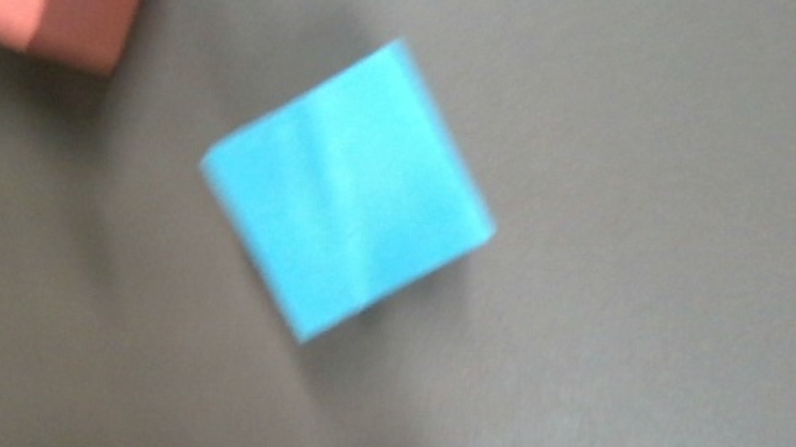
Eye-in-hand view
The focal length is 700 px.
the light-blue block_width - 6.3 cm
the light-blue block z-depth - 18.8 cm
